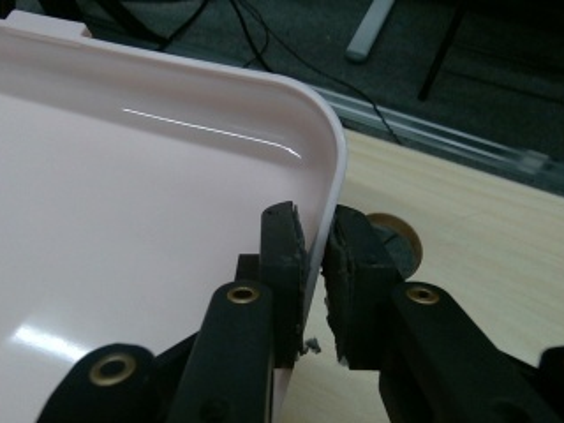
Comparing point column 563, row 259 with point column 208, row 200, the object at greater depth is point column 563, row 259.
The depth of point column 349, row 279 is 3.1 inches.
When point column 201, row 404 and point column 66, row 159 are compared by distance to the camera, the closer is point column 201, row 404.
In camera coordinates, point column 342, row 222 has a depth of 3.7 inches.
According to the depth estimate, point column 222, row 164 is 6.5 inches from the camera.
